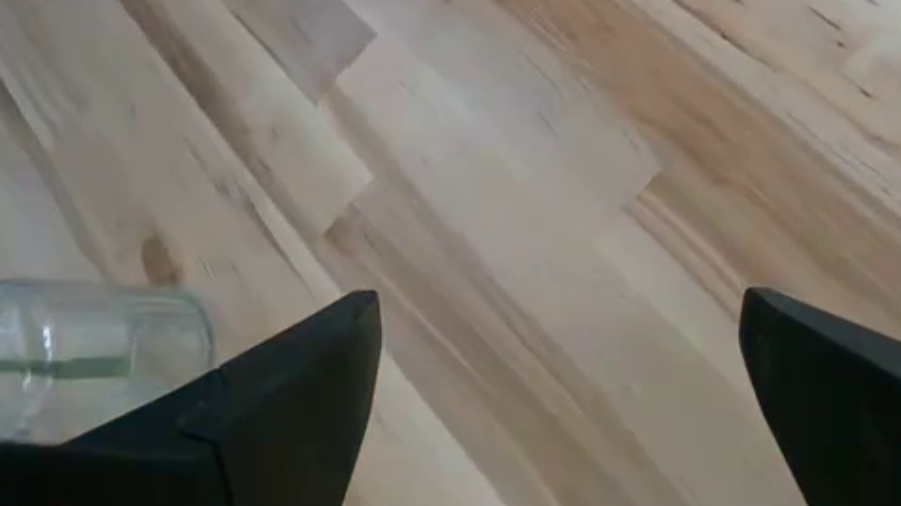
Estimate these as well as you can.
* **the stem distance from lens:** 231 mm.
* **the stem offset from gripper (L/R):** 164 mm left.
